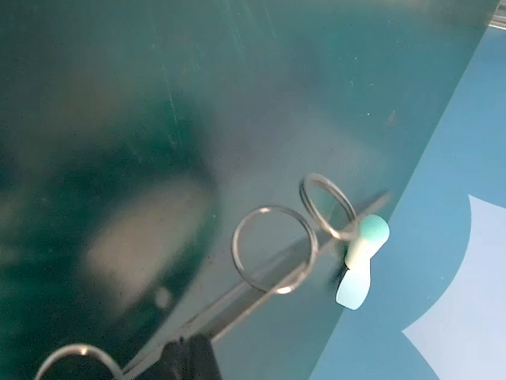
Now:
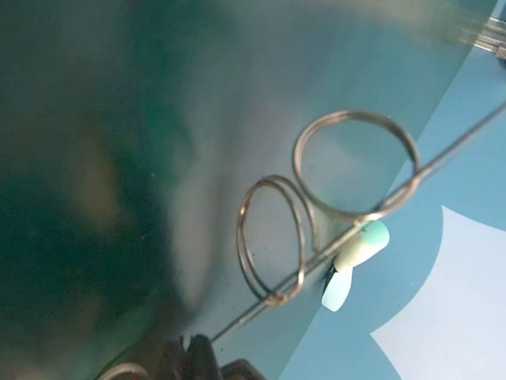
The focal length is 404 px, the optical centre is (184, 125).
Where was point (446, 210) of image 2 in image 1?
[473, 199]
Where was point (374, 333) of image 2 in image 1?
[406, 330]
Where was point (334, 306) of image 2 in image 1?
[353, 304]
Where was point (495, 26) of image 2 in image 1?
out of view
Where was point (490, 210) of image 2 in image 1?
out of view
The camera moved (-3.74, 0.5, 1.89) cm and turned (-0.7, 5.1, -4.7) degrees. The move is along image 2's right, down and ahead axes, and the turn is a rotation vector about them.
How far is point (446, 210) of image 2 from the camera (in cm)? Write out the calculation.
Same point in image 1: (473, 199)
Lens distortion: small, but non-square pixels can throw off triangulation
Depth ≈ 59.6 cm
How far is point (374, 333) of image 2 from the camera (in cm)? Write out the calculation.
Same point in image 1: (406, 330)
Lens distortion: small, but non-square pixels can throw off triangulation
Depth ≈ 59.5 cm
